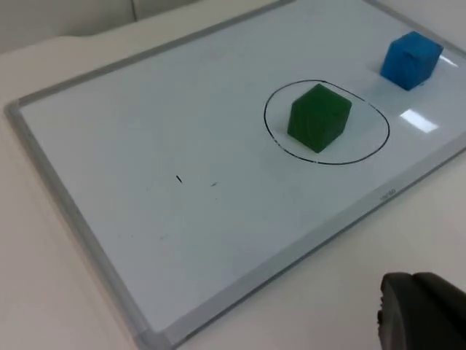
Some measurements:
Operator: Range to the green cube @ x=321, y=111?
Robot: The camera is 492 millimetres from the green cube @ x=321, y=111.
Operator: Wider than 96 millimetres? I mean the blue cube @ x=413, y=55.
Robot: Nope.
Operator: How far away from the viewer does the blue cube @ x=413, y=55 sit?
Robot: 563 millimetres.
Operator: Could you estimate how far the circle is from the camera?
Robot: Depth: 539 millimetres.
